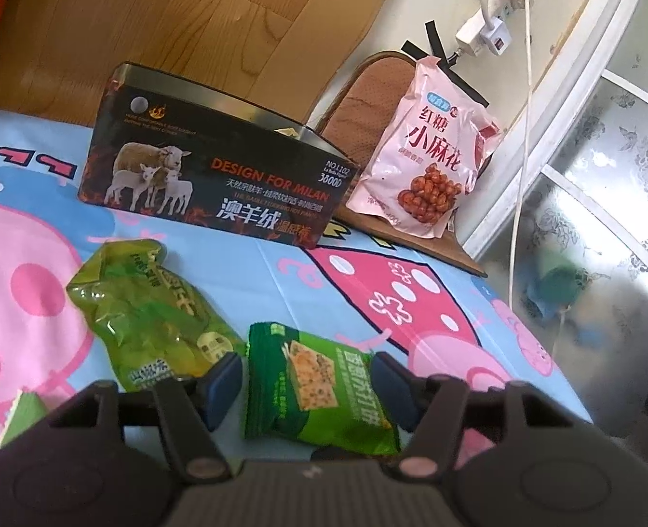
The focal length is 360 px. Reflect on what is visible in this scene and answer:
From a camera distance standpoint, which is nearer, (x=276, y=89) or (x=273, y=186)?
(x=273, y=186)

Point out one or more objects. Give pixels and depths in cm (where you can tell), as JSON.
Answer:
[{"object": "brown wood-grain panel", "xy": [186, 6], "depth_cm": 29.2}, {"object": "white power adapter", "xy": [478, 32], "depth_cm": 41.4}, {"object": "light blue cartoon-pig printed sheet", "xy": [231, 278], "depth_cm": 22.2}, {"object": "white-framed patterned glass window", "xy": [631, 148]}]

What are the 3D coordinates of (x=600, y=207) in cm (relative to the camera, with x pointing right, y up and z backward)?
(52.2, 11.1, -52.4)

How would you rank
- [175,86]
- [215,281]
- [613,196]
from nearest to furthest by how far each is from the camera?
[215,281], [175,86], [613,196]

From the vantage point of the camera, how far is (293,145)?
24.7 centimetres

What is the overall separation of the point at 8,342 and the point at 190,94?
0.26 m

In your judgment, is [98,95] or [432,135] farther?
[432,135]

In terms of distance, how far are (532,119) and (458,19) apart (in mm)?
286

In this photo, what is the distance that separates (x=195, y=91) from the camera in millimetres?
289

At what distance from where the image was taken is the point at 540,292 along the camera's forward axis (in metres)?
0.62

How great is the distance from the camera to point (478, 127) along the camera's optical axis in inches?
19.30

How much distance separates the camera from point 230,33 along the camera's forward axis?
33.4 cm

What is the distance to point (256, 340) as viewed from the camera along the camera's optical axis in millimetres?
156

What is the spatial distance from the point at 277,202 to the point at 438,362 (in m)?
0.18

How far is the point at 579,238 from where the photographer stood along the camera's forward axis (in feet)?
1.83

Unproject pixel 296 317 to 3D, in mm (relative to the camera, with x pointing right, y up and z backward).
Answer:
(-17, -34, -224)

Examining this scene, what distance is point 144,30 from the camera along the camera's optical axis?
29.0 cm

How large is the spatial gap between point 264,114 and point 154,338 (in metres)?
0.27
